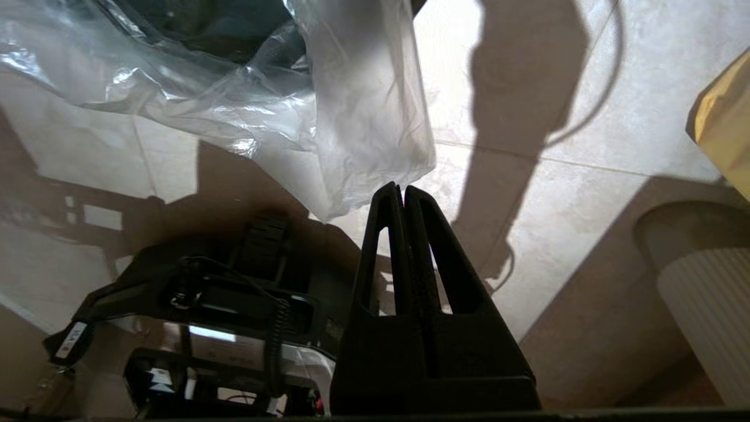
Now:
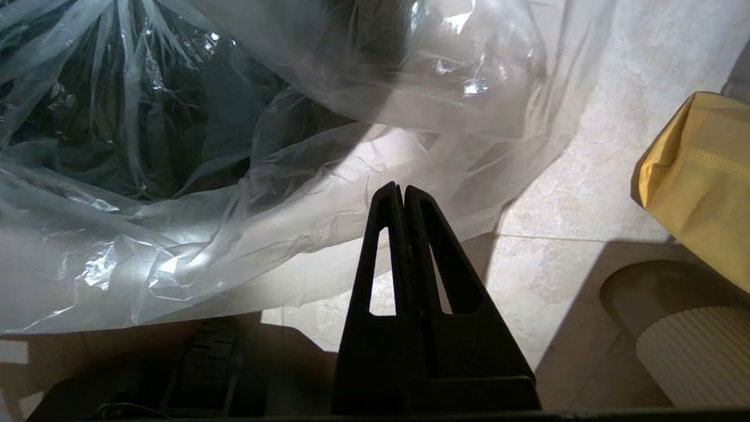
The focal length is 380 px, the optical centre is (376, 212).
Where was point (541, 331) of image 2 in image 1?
[567, 258]
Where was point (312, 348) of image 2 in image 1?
[351, 246]
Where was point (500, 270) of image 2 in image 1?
[536, 193]
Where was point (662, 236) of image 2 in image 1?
[712, 176]
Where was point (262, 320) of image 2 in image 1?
[309, 216]
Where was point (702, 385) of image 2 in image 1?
[712, 315]
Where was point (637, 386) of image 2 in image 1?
[656, 324]
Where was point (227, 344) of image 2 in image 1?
[280, 230]
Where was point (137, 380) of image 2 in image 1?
[206, 252]
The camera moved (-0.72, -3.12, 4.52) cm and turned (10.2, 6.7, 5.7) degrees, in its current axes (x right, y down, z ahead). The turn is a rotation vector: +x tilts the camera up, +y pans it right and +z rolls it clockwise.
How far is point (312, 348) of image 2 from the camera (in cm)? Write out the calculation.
Match in image 1: (351, 246)
Lens distortion: small
Corrected for the turn = (351, 246) rotated by (-10.2, -6.7, -5.7) degrees = (311, 322)
Disparity in y = 322 - 348 = -26 px
Pixels from centre = 322 - 212 = 110 px
Depth = (focal length × move down - pixels from centre × move ahead) / disparity = (380 × (-3.12) - 110 × 4.52) / (-26) = (-1185.6 - 497.2) / (-26) = -1682.8 / (-26) = 64.7 cm
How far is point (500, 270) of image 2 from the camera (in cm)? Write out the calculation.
Match in image 1: (536, 193)
Lens distortion: small
Corrected for the turn = (536, 193) rotated by (-10.2, -6.7, -5.7) degrees = (487, 247)
Disparity in y = 247 - 270 = -23 px
Pixels from centre = 247 - 212 = 35 px
Depth = (focal length × move down - pixels from centre × move ahead) / disparity = (380 × (-3.12) - 35 × 4.52) / (-23) = (-1185.6 - 158.2) / (-23) = -1343.8 / (-23) = 58.4 cm
